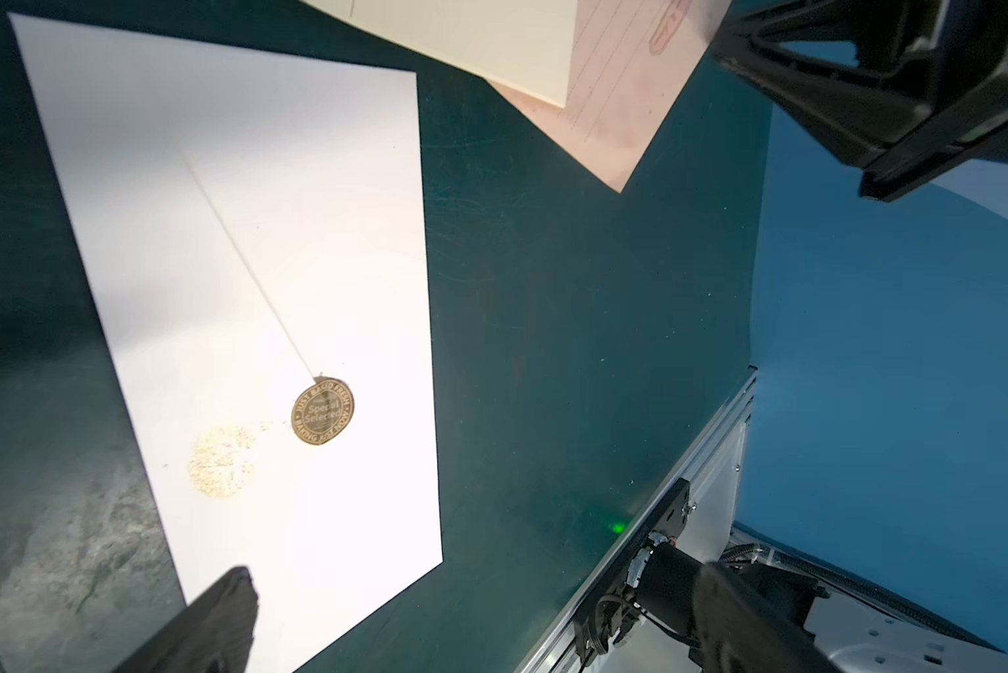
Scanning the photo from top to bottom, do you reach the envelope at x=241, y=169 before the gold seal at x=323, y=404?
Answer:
yes
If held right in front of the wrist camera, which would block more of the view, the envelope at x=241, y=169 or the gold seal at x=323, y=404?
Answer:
the envelope
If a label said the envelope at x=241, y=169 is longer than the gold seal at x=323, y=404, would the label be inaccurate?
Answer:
no
